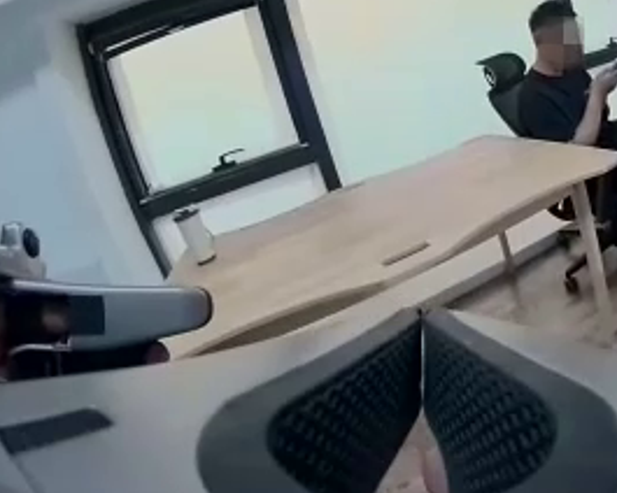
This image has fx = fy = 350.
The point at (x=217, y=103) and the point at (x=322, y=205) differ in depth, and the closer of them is the point at (x=322, y=205).
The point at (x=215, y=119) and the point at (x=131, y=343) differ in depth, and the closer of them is the point at (x=131, y=343).
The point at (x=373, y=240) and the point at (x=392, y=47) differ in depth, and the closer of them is the point at (x=373, y=240).
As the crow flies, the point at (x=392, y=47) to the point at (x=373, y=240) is 4 ft.
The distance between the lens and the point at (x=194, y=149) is 5 ft.
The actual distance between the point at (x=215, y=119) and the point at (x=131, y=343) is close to 5 ft.
